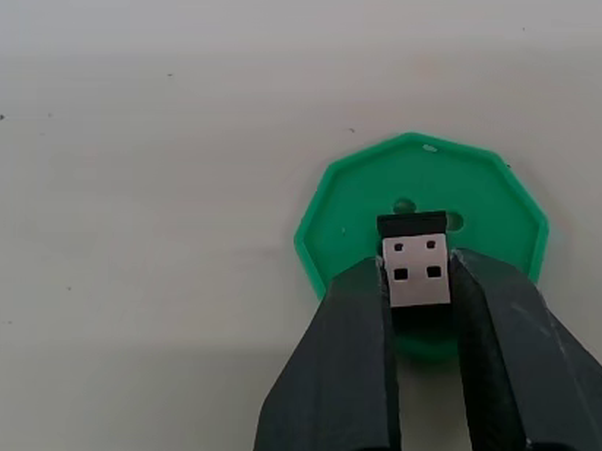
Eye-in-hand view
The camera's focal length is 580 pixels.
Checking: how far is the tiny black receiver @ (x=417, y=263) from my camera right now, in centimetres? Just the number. 9.9
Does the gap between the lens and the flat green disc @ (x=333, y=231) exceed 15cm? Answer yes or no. No.
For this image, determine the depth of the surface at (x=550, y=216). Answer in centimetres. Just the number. 11.7
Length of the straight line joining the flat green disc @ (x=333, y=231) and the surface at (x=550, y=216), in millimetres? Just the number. 46
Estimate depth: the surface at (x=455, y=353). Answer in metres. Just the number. 0.095
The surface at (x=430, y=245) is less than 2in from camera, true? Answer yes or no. No.
